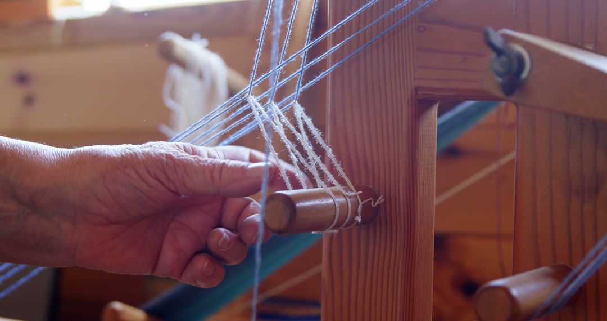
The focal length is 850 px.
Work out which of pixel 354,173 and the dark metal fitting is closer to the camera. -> The nearer one is the dark metal fitting.
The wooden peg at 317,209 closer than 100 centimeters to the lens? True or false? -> true
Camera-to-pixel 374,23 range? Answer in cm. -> Looks like 62.6 centimeters.
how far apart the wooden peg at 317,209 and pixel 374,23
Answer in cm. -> 15.1 centimeters or so.
